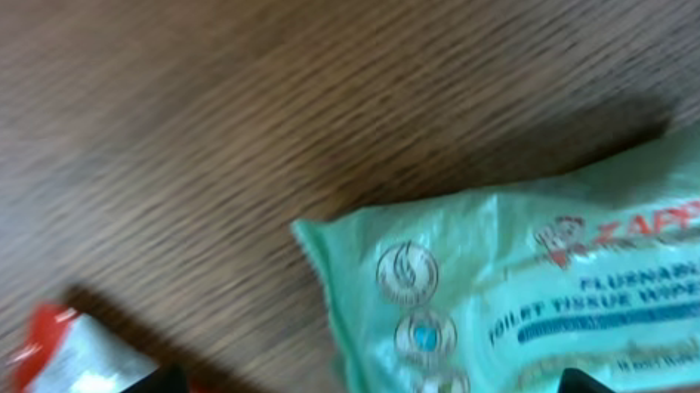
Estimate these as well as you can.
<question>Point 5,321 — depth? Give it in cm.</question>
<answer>13.7 cm from the camera.</answer>
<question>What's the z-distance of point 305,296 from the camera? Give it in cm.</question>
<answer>That's 14.1 cm.</answer>
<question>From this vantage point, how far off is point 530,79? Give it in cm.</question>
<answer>I'd say 13.3 cm.</answer>
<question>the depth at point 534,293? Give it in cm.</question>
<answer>Around 11.3 cm.</answer>
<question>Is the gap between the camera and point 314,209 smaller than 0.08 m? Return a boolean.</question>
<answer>false</answer>
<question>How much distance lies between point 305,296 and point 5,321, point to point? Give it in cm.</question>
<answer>Best guess: 8.4 cm.</answer>
